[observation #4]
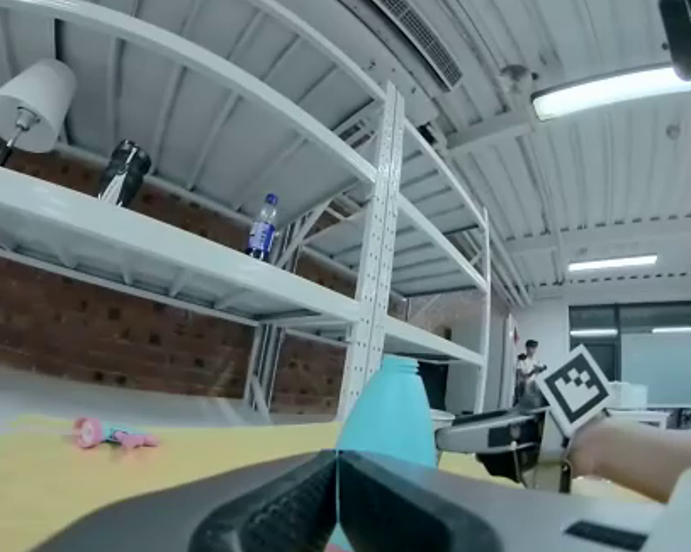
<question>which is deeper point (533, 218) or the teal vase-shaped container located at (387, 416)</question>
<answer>point (533, 218)</answer>
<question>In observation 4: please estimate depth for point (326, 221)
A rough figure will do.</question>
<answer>152 cm</answer>
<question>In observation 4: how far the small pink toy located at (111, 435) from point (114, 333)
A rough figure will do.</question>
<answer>78 cm</answer>
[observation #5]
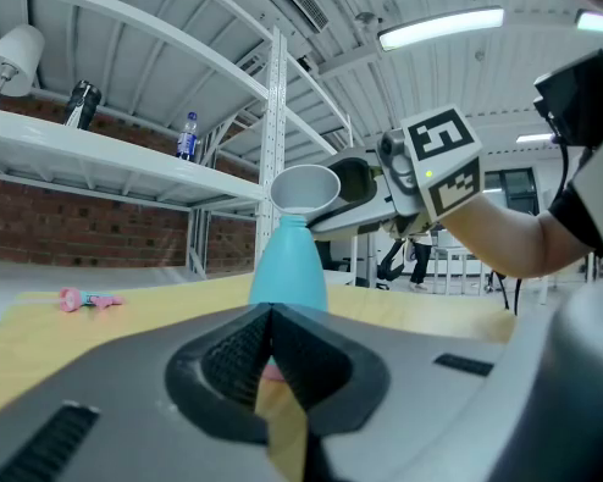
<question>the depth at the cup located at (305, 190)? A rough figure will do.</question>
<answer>22 cm</answer>
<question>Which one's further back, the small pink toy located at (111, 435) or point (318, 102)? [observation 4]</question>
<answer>point (318, 102)</answer>
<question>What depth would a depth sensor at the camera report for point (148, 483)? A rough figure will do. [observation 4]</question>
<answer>13 cm</answer>
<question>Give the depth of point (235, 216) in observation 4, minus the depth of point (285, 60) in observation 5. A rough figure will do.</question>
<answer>37 cm</answer>
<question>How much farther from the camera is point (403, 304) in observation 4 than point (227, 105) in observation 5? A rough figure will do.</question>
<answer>118 cm</answer>
